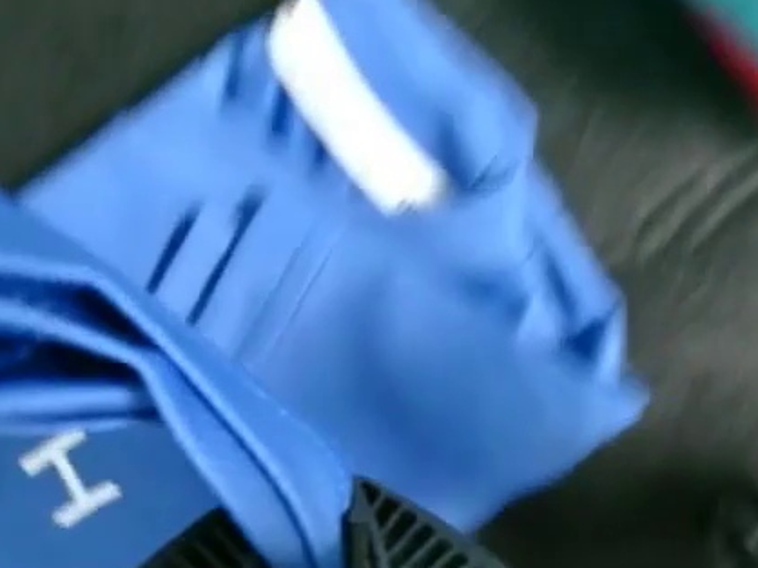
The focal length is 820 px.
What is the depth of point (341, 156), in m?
0.196
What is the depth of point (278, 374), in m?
0.201
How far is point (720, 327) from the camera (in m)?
0.192
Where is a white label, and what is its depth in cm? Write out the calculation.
Position in the image: (354, 102)
Edges: (279, 7), (417, 209)
Size in the image = √((417 - 279)² + (209 - 7)²) = 245 px
True size ≈ 6.0 cm
Depth = focal length × true size / size in the image = 820 × 6.0 / 245 = 20.1 cm
